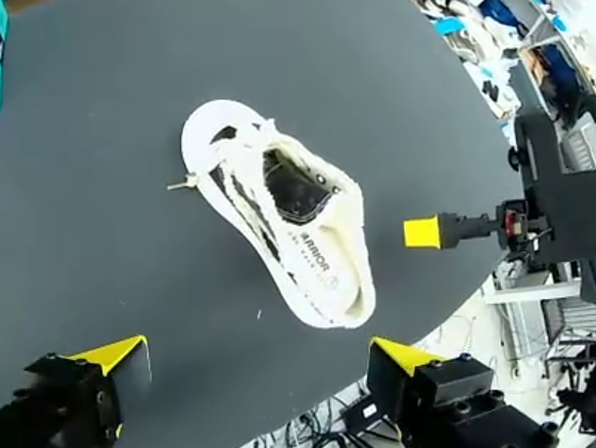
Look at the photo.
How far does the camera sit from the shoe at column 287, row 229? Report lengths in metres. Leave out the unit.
0.229
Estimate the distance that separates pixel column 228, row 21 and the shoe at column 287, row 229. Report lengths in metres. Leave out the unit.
0.347
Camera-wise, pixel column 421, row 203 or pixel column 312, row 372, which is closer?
pixel column 312, row 372
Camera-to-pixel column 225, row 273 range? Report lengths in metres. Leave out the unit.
0.297
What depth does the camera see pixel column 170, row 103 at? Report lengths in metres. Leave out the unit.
0.319
